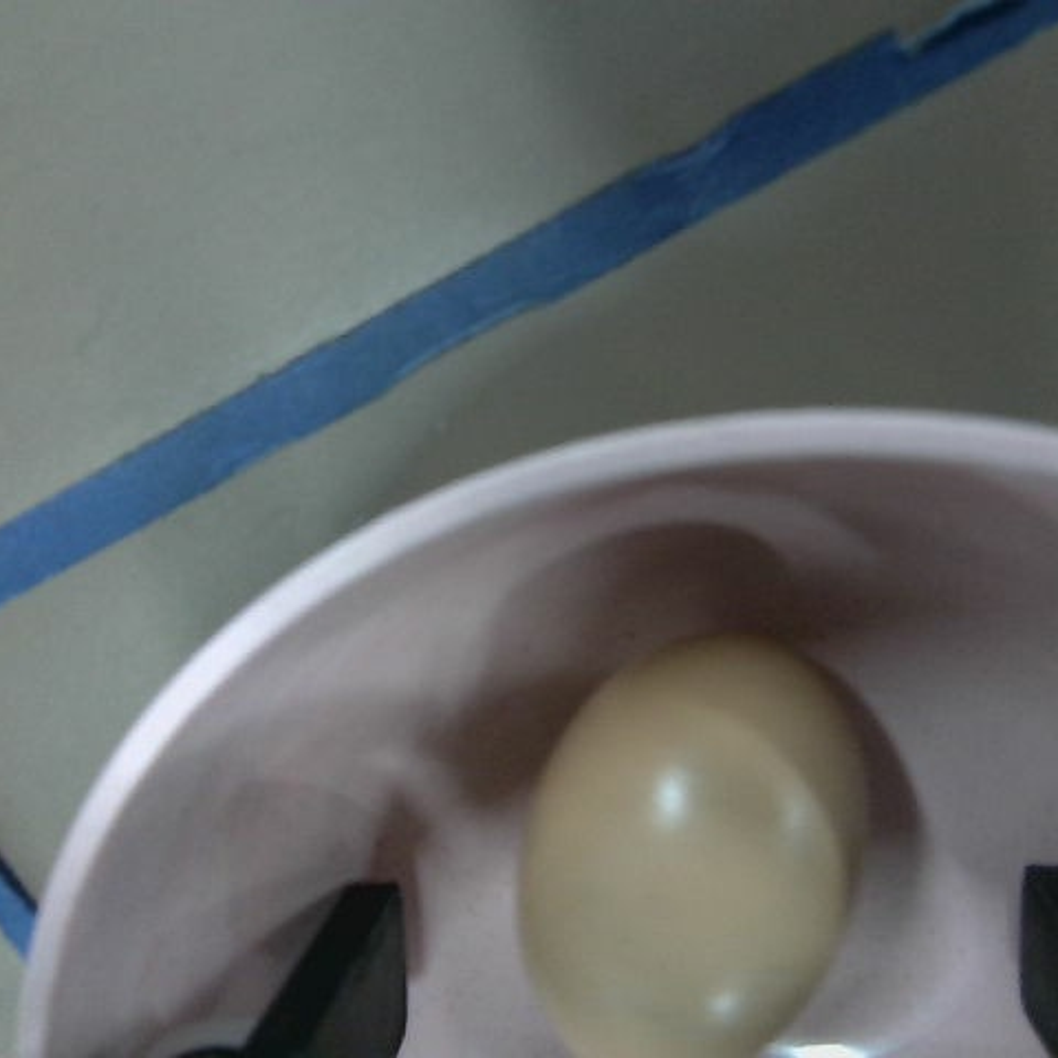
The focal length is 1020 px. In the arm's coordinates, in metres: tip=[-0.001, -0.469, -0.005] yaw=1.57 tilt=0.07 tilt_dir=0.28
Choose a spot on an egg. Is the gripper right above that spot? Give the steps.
Egg: pixel (697, 836)
Going straight down, the gripper lands at: (702, 899)
Offset right in the picture ≈ -0.003 m
Offset up in the picture ≈ 0.027 m
Picture right, in the arm's axes = (cos(yaw), sin(yaw)) = (cos(1.57), sin(1.57)) = (0.001, 1.000)
Picture up, in the arm's axes = (-sin(yaw), cos(yaw)) = (-1.000, 0.001)
Move = offset right × picture right + offset up × picture up = -0.003 × (0.001, 1.000) + 0.027 × (-1.000, 0.001) = (-0.027, -0.003) m
Target = tip + move = (-0.001, -0.469) + (-0.027, -0.003) = (-0.028, -0.472) m
Distance to move = √((-0.027)² + (-0.003)²) = 0.027 m
Lined up (within 0.02 m)? 0.027 ≥ 0.02, so no
